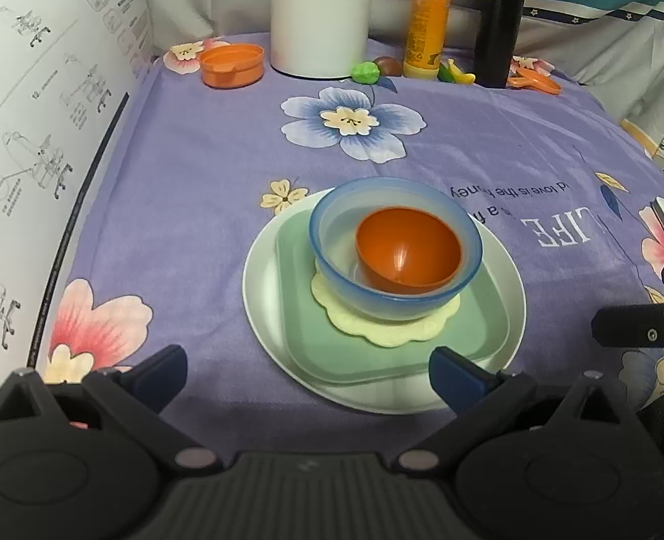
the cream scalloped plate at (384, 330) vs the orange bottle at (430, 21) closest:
the cream scalloped plate
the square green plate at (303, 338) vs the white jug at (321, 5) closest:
the square green plate
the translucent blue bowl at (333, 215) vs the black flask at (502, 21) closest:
the translucent blue bowl
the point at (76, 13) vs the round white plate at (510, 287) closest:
the round white plate at (510, 287)
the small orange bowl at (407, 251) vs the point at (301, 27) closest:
the small orange bowl at (407, 251)
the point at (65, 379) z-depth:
201mm
